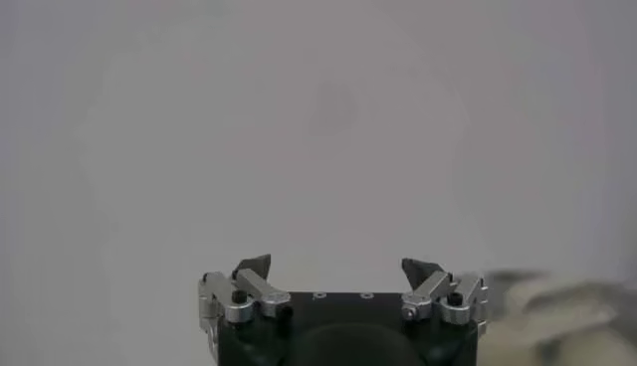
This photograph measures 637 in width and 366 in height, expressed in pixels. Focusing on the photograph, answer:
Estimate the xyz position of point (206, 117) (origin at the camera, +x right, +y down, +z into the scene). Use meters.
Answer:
(-0.159, -0.093, 0.457)

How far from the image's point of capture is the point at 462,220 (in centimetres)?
47.0

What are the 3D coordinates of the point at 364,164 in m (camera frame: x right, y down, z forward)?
(0.064, -0.029, 0.473)

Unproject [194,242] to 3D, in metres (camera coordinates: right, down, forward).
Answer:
(-0.192, 0.087, 0.498)

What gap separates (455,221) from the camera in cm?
47.1

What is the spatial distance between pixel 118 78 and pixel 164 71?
0.061 metres

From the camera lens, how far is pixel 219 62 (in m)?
0.443

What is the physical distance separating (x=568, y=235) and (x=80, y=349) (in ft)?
2.409

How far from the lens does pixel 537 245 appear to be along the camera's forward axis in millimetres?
461

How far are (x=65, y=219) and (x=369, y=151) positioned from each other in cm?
43.7

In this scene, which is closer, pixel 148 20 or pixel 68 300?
pixel 148 20

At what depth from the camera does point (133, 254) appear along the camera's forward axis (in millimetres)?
482

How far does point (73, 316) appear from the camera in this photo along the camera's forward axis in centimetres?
47.7

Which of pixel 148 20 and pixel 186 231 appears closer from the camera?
pixel 148 20

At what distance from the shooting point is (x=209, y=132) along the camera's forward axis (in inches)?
18.18

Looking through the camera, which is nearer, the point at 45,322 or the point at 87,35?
the point at 87,35

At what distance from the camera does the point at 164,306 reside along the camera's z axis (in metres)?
0.508

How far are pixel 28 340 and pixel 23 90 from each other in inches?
13.80

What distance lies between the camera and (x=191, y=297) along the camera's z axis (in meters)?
0.503

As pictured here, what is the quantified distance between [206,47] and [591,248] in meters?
0.607

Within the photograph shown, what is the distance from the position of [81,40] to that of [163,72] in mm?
107
